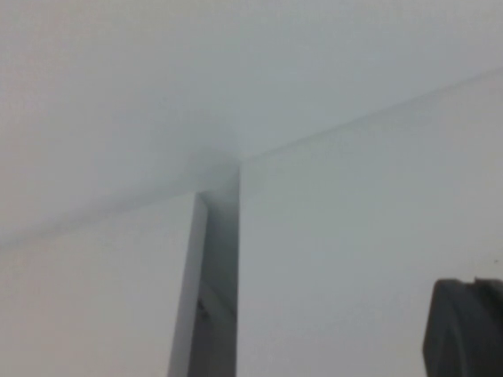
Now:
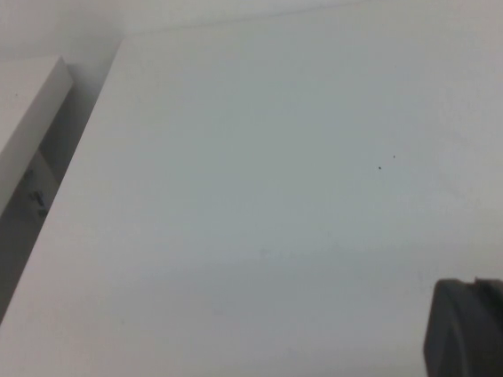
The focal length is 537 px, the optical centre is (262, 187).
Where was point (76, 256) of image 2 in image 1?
out of view
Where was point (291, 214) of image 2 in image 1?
[411, 336]
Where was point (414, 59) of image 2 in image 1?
[474, 159]
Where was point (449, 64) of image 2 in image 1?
out of view
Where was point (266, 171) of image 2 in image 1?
[380, 296]
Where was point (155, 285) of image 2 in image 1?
out of view
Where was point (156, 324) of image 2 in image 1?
out of view
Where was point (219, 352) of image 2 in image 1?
out of view
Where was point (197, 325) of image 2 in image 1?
out of view
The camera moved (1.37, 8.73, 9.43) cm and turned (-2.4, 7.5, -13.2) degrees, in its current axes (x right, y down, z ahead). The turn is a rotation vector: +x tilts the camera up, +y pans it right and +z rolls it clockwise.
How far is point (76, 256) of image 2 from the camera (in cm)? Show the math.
In image 1: out of view, so can't triangulate
Estimated depth ≈ 28.8 cm
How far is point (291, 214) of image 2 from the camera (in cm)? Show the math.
In image 1: (411, 336)
Lens distortion: small
Without the rotation = (411, 336) rotated by (2.4, -7.5, 13.2) degrees = (303, 330)
Shift in y = 330 - 214 = 116 px
Pixels from centre = 330 - 187 = 143 px
Depth = (focal length · move down - pixels from centre · move ahead) / shift = (537 · 8.73 - 143 · 9.43) / 116 = (4688.01 - 1348.49) / 116 = 3339.52 / 116 = 28.8 cm
